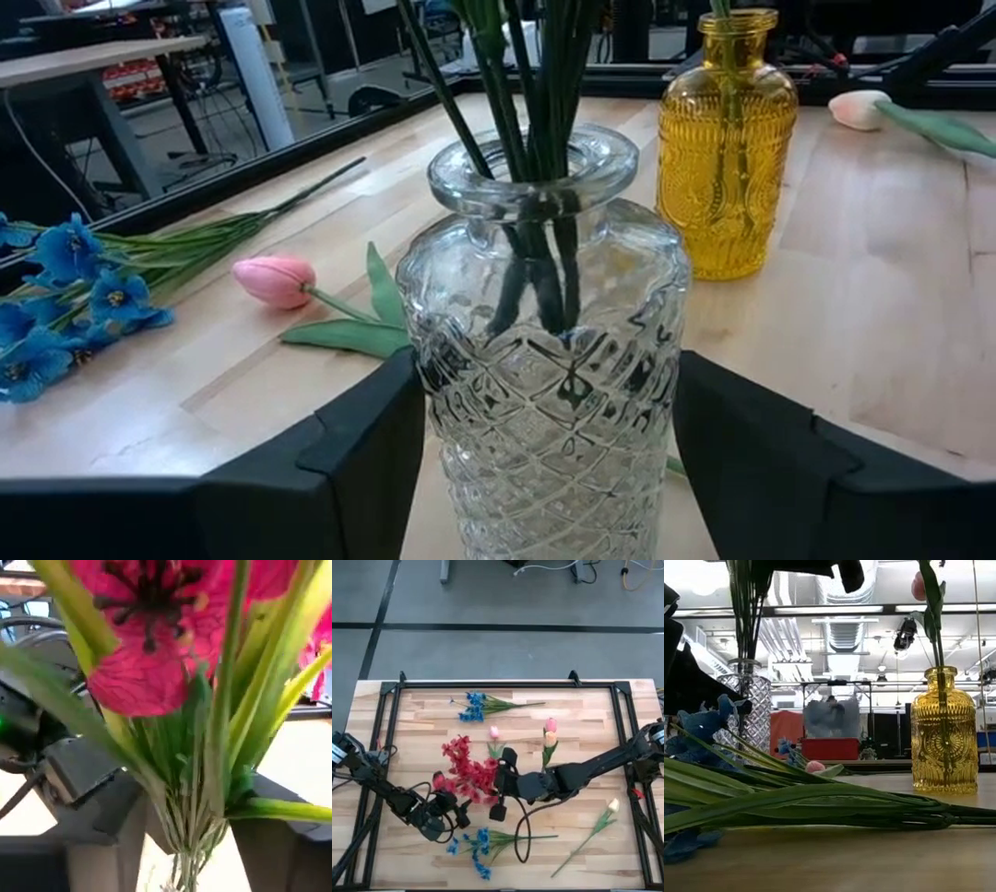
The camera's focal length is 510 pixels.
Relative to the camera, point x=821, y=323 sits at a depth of 9.3 inches.
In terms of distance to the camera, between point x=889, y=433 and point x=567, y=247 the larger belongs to point x=889, y=433.
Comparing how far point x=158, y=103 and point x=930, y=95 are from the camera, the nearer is point x=930, y=95.
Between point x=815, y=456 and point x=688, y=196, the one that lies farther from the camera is point x=688, y=196.
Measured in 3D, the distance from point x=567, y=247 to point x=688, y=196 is 8.0 inches.
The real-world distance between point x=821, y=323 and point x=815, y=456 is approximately 8.2 inches.
